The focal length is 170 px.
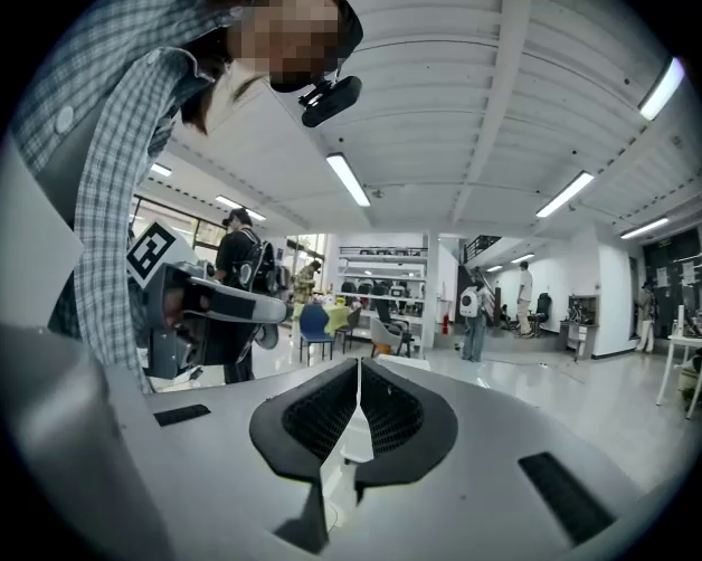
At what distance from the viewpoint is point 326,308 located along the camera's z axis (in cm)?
256.5

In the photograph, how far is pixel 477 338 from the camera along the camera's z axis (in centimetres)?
239.1

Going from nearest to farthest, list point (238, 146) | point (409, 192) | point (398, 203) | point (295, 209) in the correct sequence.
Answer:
1. point (238, 146)
2. point (409, 192)
3. point (398, 203)
4. point (295, 209)

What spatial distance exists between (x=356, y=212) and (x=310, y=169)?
5.185ft

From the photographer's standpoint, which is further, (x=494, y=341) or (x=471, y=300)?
(x=494, y=341)

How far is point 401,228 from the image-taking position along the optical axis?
3841 mm

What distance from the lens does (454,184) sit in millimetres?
2148

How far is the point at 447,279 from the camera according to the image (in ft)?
16.334

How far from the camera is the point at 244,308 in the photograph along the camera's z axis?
153 millimetres

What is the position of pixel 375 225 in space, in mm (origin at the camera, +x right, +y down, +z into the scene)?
(609, -1417, 4154)

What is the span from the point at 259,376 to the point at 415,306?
3.581m

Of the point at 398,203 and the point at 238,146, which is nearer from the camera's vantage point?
the point at 238,146

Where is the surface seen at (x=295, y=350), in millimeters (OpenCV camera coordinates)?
(-934, 1173, 2659)

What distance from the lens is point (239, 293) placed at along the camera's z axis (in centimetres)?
15.1

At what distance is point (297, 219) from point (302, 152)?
8.011 feet

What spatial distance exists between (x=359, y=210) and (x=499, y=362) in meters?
3.996

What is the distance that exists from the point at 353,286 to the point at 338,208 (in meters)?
1.795

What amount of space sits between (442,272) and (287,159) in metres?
5.160

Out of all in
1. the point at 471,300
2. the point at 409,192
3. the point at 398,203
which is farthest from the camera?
the point at 398,203

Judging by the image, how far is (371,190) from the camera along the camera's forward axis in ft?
9.183

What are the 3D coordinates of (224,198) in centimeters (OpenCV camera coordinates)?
(-244.2, -156.0, 263.0)

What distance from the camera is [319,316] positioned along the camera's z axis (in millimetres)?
2447
